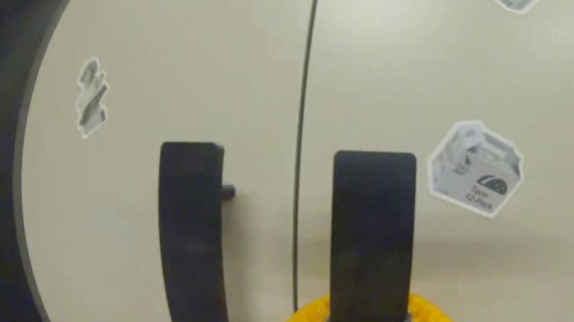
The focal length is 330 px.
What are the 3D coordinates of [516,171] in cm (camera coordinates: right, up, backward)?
(11.1, -0.6, -12.7)

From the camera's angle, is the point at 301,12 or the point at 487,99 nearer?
the point at 487,99

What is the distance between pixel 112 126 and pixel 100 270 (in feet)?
0.369

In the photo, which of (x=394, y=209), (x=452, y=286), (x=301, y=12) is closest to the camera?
(x=394, y=209)

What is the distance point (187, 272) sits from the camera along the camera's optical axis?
0.125m

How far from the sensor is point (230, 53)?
17.2 centimetres

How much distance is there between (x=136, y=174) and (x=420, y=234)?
0.165m

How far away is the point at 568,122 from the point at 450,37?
0.084 meters

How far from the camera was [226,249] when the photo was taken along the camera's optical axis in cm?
16.4

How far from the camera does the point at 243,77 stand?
0.168 m

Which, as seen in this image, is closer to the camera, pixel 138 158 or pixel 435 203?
pixel 435 203

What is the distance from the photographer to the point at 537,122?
0.125 meters

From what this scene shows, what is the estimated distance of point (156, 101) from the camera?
0.182 meters

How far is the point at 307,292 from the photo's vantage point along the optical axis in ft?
0.496

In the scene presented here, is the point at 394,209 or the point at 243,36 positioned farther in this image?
the point at 243,36

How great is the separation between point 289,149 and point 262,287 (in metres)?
0.084

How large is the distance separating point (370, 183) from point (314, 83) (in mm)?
75

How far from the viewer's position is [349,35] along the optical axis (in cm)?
15.5

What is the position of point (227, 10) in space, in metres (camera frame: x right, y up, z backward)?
(-0.042, 0.104, -0.176)

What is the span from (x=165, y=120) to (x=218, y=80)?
0.041 meters

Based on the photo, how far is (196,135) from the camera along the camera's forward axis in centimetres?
17.2

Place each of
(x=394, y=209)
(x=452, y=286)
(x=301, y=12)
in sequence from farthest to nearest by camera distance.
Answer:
1. (x=301, y=12)
2. (x=452, y=286)
3. (x=394, y=209)

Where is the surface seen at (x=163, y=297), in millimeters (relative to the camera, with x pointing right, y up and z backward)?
(-83, -94, -174)
